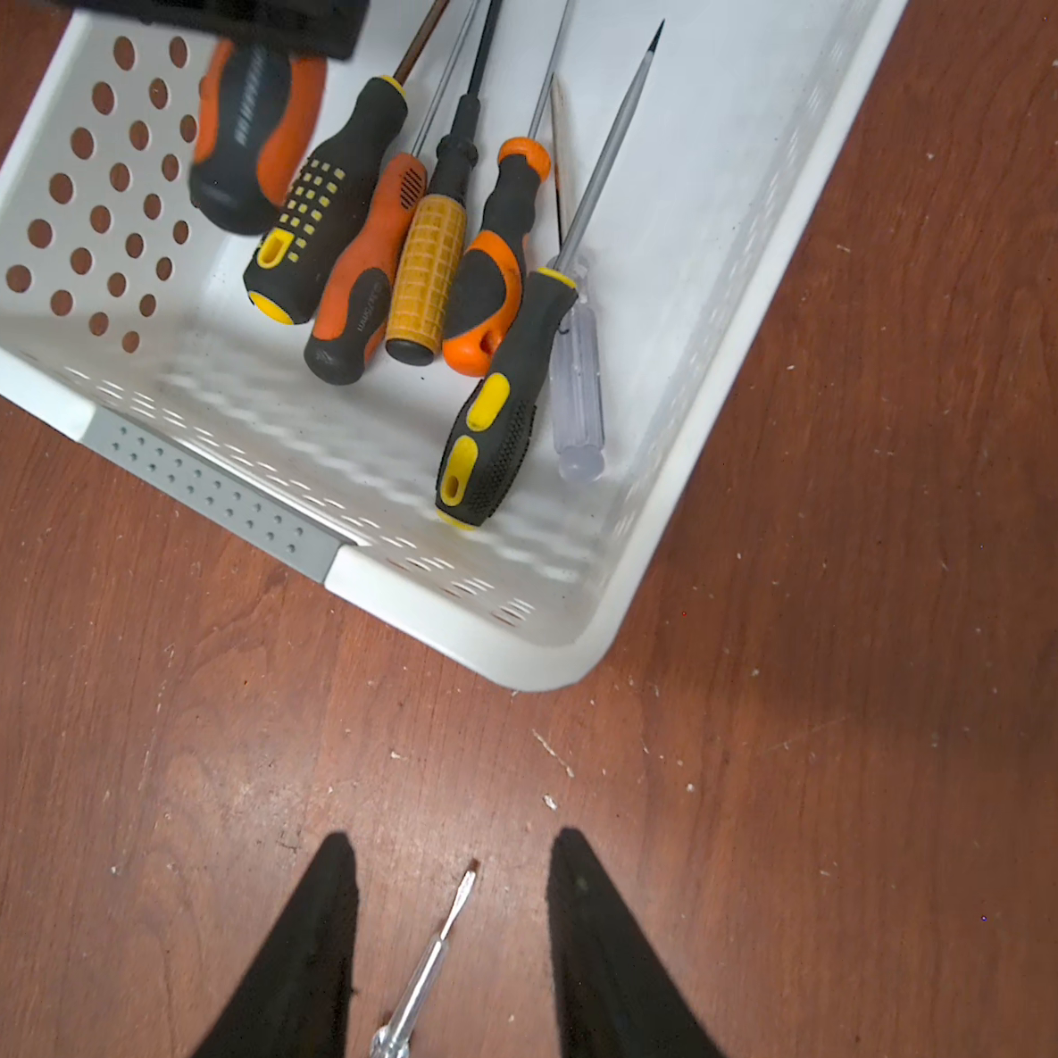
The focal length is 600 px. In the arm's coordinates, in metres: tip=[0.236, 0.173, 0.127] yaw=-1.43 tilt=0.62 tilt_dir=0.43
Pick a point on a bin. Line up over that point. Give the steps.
Bin: at (465, 630)
Spot straight below the gripper: (516, 720)
Offset right in the image ≈ -0.003 m
Offset up in the image ≈ 0.033 m
Image right, in the arm's axes = (cos(yaw), sin(yaw)) = (cos(-1.43), sin(-1.43)) = (0.140, -0.990)
Image up, in the arm's axes = (-sin(yaw), cos(yaw)) = (0.990, 0.140)
Move = offset right × image right + offset up × image up = -0.003 × (0.140, -0.990) + 0.033 × (0.990, 0.140) = (0.032, 0.008) m
New position = tip + move = (0.236, 0.173) + (0.032, 0.008) = (0.268, 0.181) m
Distance to move = √(0.032² + 0.008²) = 0.033 m
Lined up already (within 0.02 m)? 0.033 ≥ 0.02, so no
